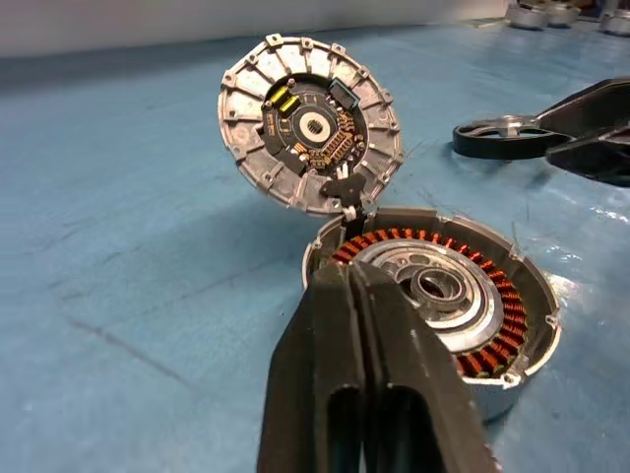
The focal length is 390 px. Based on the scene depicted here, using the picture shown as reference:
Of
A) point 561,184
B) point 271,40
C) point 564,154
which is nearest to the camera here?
point 564,154

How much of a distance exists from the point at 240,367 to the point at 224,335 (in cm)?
1.7

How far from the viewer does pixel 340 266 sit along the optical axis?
0.095 meters

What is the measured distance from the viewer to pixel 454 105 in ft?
1.360

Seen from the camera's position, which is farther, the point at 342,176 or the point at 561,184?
the point at 561,184

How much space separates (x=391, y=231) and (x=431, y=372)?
12.6 cm

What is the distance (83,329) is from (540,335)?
7.01 inches

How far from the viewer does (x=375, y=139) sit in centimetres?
20.0

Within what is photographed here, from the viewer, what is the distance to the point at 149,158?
281 millimetres

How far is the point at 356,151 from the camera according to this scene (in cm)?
19.7

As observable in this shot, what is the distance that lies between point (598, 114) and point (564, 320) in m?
0.106

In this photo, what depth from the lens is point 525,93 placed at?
0.472 m

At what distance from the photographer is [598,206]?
0.867ft

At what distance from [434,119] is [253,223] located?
24.3cm

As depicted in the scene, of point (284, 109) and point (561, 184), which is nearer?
point (284, 109)

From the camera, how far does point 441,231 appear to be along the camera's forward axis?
18.8cm

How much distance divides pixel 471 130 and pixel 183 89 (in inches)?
11.35

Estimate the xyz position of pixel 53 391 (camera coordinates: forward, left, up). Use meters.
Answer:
(0.138, 0.093, -0.055)

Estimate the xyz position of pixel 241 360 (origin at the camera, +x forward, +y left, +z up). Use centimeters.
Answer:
(15.3, 2.8, -4.8)

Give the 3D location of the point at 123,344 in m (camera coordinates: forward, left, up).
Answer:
(0.156, 0.077, -0.042)

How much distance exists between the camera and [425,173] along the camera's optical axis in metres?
0.288

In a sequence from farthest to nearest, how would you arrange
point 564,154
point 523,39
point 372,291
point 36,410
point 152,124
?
1. point 523,39
2. point 152,124
3. point 564,154
4. point 36,410
5. point 372,291

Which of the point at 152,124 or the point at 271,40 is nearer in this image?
the point at 271,40
